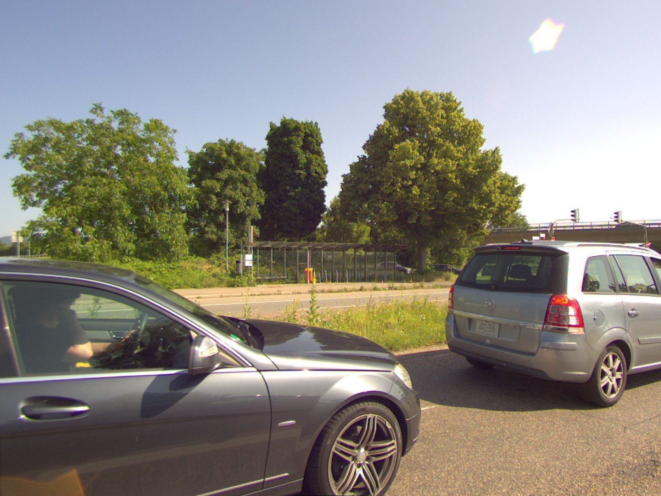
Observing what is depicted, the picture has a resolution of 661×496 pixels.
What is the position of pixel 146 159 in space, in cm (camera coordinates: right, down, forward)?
(-1177, -544, 2607)

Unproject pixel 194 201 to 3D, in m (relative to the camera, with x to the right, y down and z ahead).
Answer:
(-9.21, -3.03, 27.67)

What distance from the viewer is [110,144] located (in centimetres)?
2328

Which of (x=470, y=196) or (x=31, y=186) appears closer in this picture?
(x=31, y=186)

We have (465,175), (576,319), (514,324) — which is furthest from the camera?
(465,175)

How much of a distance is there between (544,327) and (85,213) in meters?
25.0

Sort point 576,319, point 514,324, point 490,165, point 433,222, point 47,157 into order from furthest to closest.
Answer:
point 433,222 → point 490,165 → point 47,157 → point 514,324 → point 576,319

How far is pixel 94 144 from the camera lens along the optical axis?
79.3ft

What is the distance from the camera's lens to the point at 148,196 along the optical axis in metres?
27.9

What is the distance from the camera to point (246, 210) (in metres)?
29.6

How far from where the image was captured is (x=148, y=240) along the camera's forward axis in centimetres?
2411

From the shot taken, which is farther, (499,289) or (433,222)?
(433,222)

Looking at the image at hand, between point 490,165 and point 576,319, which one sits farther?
point 490,165

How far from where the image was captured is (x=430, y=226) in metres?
32.1

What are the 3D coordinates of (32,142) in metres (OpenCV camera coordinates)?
(-16.45, -5.60, 22.57)

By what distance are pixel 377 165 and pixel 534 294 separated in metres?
26.2

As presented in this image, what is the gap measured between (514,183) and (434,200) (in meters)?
6.18

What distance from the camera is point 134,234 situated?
25591mm

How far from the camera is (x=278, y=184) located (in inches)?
1296

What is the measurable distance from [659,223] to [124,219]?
72950 millimetres

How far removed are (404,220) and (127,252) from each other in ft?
65.0

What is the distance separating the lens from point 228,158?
98.3 ft

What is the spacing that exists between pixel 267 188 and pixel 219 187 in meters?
7.92
